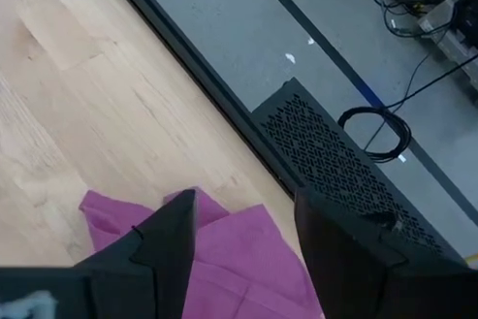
| the magenta cloth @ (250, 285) offset from the fingertips along pointing direction | 11.1 cm |
| sideways move to the magenta cloth | Right by 1.9 cm |
| wrist image vertical delta from the gripper axis to the magenta cloth | Down by 14.5 cm |
